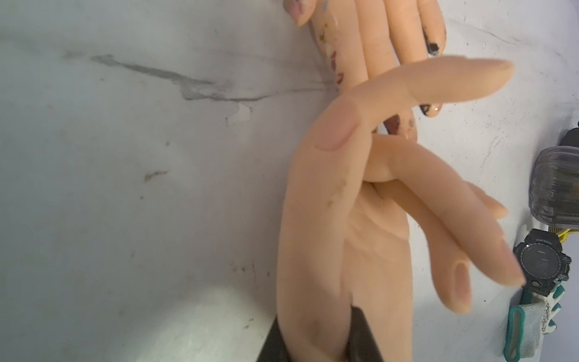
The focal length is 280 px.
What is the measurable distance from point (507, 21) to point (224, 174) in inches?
12.19

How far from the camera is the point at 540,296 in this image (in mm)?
366

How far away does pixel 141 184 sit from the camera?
0.307 ft

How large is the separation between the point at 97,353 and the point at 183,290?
26mm

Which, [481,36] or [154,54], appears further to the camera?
[481,36]

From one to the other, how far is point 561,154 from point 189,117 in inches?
17.72

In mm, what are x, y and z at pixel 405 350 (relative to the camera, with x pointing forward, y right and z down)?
(118, 50, 67)

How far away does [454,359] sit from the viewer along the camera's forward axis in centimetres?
25.3

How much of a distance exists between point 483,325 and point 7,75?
0.392 m

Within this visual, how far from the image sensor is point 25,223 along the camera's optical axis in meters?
0.081

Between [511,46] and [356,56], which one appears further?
[511,46]

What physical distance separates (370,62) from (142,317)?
120 mm

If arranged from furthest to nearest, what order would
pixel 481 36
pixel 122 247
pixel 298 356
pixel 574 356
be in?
pixel 574 356 → pixel 481 36 → pixel 122 247 → pixel 298 356

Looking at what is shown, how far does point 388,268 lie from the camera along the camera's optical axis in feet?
0.363

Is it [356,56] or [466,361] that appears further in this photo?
[466,361]

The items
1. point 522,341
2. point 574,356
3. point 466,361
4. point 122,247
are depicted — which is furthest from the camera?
point 574,356

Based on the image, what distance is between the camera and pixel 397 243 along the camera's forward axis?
0.114 m

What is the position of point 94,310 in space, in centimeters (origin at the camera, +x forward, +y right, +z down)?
(9.2, -5.6, 3.5)

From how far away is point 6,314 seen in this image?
0.081m

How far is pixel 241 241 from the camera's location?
0.378 feet

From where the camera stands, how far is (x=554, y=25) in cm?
34.0

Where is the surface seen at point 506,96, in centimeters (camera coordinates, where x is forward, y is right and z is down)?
(26.2, 22.3, -8.1)

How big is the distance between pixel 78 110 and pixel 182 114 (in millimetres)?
26
